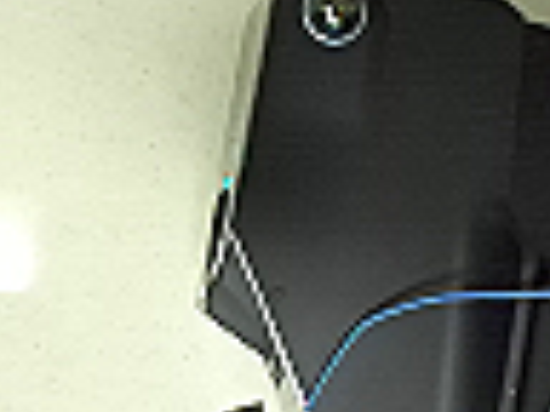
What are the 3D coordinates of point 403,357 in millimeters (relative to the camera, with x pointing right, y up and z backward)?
(99, -117, -392)

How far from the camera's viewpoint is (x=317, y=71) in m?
0.43

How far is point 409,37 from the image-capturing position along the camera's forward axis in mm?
439

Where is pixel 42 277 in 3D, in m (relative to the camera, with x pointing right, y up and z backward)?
(-0.302, -0.094, -0.724)

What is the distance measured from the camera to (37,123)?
730 millimetres

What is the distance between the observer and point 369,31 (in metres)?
0.44

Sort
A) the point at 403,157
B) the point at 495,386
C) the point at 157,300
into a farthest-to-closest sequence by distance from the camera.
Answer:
the point at 157,300 > the point at 403,157 > the point at 495,386

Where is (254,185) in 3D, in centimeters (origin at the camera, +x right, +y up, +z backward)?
(-1.5, 1.6, -42.2)

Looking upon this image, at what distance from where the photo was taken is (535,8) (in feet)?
2.44

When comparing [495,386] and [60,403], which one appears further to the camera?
[60,403]

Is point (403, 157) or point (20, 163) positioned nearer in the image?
point (403, 157)

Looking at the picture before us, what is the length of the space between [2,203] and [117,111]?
7.48 inches

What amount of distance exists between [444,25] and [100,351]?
58.7 centimetres

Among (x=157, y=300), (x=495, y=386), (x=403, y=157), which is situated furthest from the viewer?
(x=157, y=300)

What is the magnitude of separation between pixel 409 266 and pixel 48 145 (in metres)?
0.53

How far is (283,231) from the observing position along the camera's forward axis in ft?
1.36

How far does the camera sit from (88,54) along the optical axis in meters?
0.73

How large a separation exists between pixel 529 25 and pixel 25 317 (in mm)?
701

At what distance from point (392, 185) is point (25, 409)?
591 millimetres

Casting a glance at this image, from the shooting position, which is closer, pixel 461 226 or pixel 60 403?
pixel 461 226

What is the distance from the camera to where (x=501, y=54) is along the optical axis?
1.441ft

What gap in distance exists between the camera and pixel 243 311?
45.5 cm

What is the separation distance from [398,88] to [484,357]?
227 millimetres
